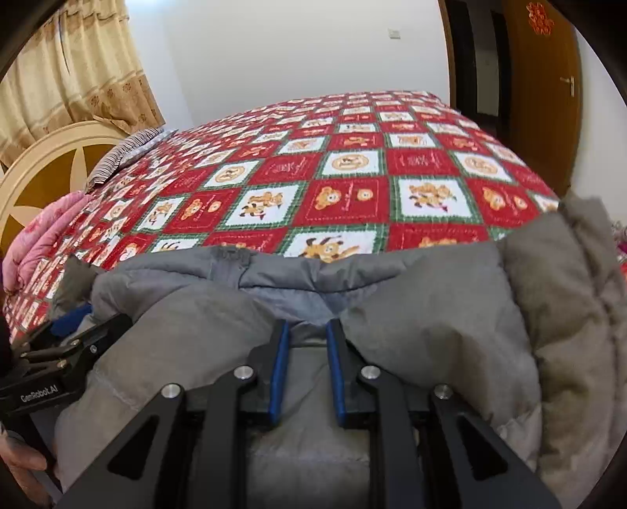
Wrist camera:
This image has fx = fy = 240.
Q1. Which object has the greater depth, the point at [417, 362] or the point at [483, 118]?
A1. the point at [483, 118]

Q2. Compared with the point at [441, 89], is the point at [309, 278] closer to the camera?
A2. yes

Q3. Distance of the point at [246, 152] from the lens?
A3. 41.7 centimetres

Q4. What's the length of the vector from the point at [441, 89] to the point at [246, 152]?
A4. 192.3 centimetres

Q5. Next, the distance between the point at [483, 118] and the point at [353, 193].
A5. 371.0 centimetres

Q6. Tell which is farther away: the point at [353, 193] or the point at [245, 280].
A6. the point at [353, 193]

